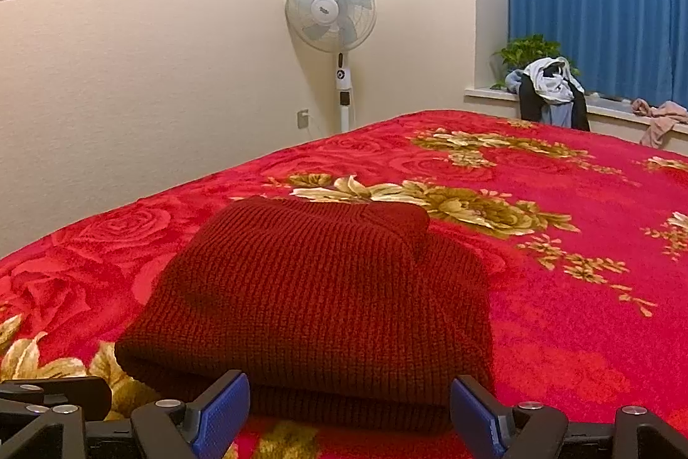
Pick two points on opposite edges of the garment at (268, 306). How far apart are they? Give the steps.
Real span ≈ 24.5 cm
Endpoints: (150, 297), (488, 323)
Span in the image = √((488 − 150)² + (323 − 297)²) = 339 px
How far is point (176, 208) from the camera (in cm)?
69.2
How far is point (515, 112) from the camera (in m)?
1.98
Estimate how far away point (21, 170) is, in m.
1.19
